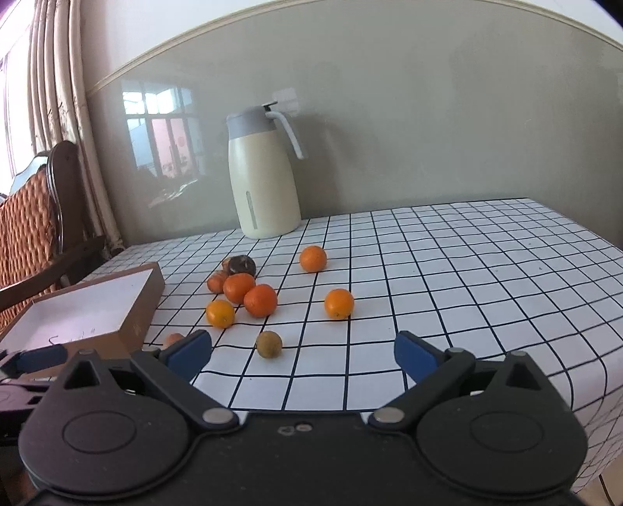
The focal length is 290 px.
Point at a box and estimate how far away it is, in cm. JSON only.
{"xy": [107, 313], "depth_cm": 39.0}
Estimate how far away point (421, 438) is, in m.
0.047
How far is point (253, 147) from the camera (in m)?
0.522
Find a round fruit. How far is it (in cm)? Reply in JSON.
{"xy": [338, 301], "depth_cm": 29.2}
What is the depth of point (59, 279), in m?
0.604
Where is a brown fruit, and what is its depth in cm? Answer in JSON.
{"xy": [269, 345], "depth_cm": 25.3}
